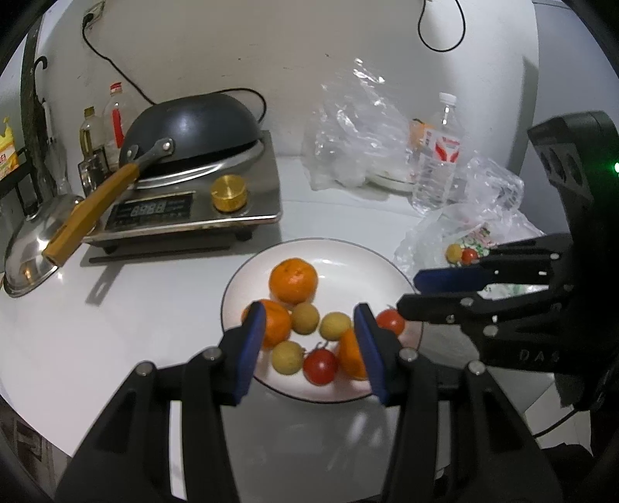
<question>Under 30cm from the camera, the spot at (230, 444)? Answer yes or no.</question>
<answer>yes</answer>
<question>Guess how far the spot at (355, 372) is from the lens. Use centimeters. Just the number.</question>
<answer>14.9</answer>
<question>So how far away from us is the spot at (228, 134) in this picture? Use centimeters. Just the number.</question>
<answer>34.6</answer>
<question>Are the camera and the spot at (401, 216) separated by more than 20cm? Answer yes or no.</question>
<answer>yes</answer>
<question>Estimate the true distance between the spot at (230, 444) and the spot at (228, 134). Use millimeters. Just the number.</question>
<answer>409</answer>
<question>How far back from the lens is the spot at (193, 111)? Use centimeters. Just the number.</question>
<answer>30.8</answer>
